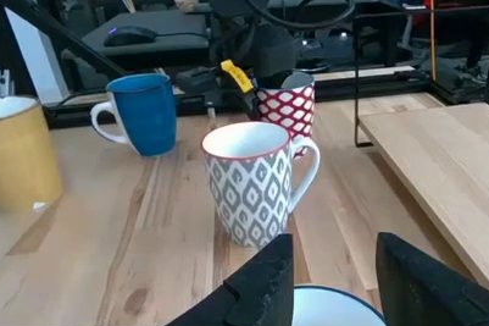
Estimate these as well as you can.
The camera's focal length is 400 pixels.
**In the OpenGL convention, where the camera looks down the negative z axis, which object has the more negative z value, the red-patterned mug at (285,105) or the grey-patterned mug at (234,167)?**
The red-patterned mug

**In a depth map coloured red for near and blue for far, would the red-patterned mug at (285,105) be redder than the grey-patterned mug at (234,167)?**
No

